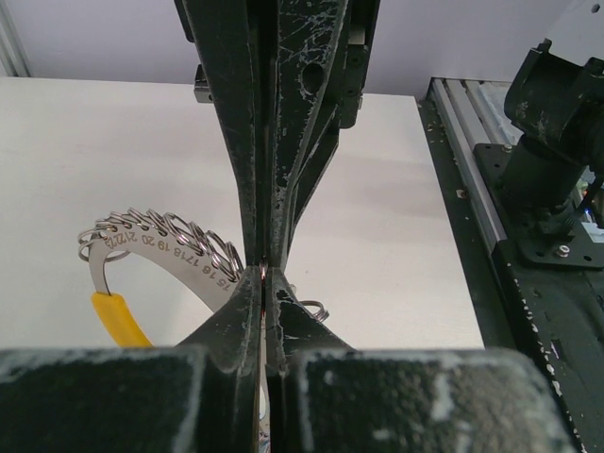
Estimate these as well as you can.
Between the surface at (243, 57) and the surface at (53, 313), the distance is 29.2 centimetres.
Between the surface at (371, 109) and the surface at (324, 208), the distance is 23.7 centimetres.
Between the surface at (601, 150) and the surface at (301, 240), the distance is 25.9 centimetres.
